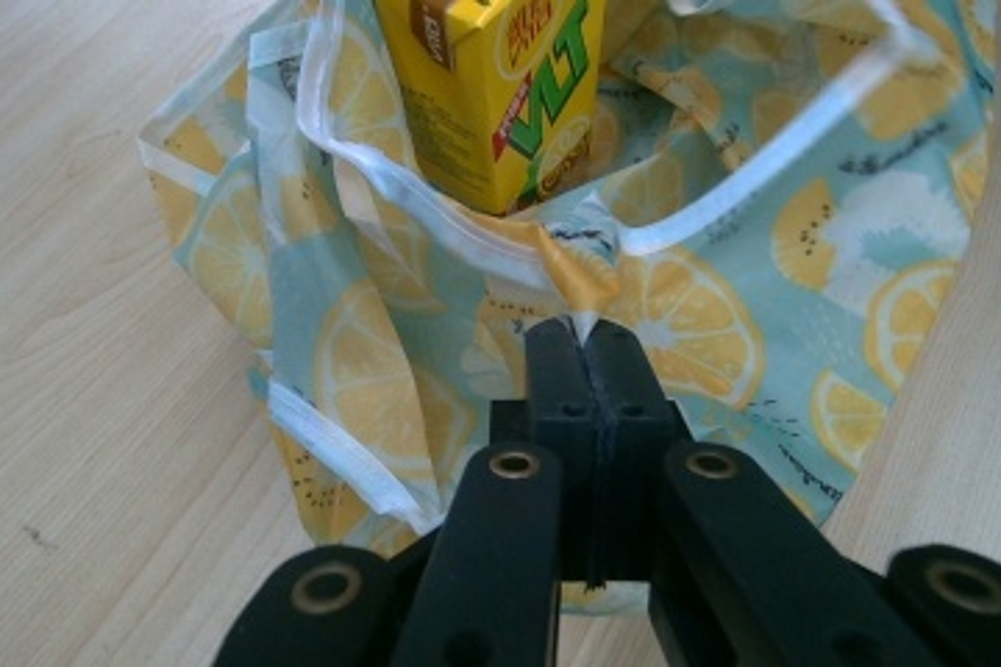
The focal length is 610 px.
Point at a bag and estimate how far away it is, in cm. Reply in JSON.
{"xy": [754, 226], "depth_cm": 14.9}
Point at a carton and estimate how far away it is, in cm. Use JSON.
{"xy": [496, 56], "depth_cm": 17.1}
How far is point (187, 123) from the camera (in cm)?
18.7
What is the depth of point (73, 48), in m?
0.314
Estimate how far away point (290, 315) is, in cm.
14.9
